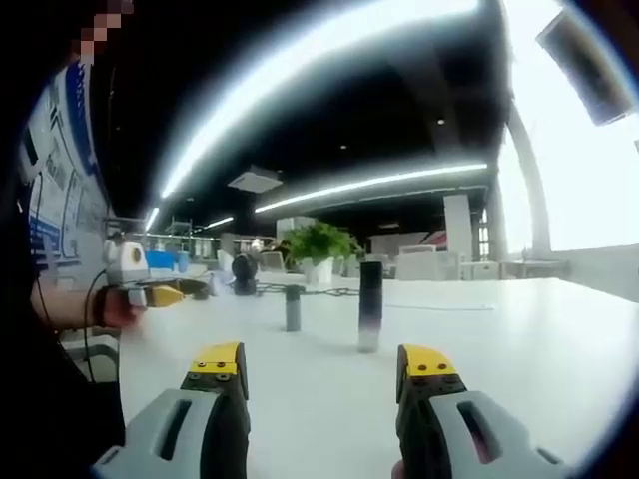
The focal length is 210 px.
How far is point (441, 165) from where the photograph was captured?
10.656 ft

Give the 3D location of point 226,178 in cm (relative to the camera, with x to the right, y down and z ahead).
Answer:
(-208.6, -136.7, 375.5)

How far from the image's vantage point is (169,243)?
14.110 feet

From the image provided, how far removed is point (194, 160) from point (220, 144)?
0.692m

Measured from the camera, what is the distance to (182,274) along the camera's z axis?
1051 millimetres

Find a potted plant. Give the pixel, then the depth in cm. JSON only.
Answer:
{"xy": [317, 249], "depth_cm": 96.9}

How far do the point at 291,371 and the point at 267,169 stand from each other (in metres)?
3.891

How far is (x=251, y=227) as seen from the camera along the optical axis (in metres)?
4.982

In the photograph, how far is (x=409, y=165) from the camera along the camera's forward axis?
11.314ft

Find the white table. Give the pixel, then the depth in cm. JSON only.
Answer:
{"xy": [319, 399], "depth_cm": 15.7}

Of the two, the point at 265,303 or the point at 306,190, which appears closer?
the point at 265,303

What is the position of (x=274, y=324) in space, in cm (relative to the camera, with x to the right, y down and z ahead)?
(-10.7, 15.3, 37.9)

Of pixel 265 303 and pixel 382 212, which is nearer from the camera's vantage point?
pixel 265 303

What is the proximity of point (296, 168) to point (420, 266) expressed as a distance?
9.858 ft

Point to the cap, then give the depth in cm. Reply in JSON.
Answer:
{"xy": [293, 293], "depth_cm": 34.4}

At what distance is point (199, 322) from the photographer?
13.33 inches

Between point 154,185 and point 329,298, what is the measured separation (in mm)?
4911

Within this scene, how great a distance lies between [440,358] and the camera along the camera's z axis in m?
0.079

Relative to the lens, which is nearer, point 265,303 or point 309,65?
point 265,303

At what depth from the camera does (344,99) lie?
2.005 metres
